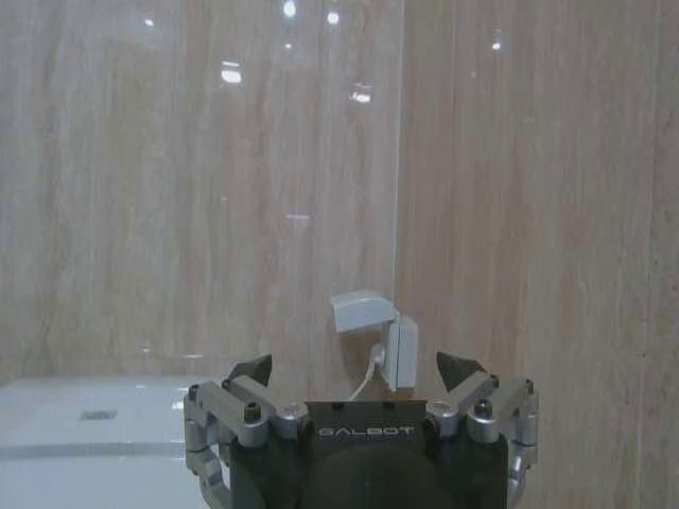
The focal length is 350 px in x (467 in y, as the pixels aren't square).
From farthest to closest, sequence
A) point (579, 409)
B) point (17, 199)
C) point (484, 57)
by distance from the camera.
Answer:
point (17, 199), point (484, 57), point (579, 409)

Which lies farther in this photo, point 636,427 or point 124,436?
point 124,436

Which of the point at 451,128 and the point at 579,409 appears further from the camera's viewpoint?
the point at 451,128

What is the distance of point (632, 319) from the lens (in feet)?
0.788

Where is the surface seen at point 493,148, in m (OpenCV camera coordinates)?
(0.177, -0.103, 0.415)

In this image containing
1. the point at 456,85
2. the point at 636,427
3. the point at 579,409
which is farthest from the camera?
the point at 456,85

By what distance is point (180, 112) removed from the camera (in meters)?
0.690

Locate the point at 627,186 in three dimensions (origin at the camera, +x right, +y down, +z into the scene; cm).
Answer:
(20.1, -4.1, 24.6)

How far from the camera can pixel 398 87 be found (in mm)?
753

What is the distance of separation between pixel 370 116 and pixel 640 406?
2.008ft

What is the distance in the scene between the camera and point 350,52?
0.742 m

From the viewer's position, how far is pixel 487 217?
425 millimetres

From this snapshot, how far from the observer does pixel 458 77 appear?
0.507 meters

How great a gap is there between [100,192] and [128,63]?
200 mm

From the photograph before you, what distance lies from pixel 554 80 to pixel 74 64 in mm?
809

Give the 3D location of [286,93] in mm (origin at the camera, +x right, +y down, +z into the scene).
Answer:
(-125, -266, 721)

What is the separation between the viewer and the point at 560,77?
31.1 centimetres

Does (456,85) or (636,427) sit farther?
(456,85)

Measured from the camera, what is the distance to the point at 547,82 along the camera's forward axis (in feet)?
1.071

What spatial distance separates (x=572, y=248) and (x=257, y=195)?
565 mm

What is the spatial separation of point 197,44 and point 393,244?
1.661 feet

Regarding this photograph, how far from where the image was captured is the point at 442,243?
54.6 cm

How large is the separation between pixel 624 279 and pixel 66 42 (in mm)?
903
